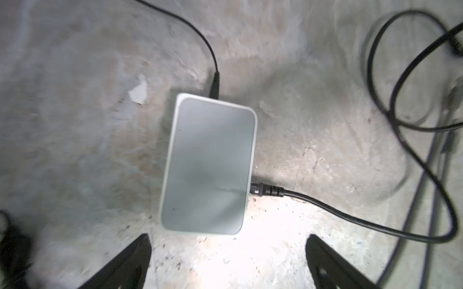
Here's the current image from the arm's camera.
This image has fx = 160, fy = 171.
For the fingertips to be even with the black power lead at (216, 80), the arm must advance ten centimetres.
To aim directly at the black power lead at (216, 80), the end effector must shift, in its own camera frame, up.
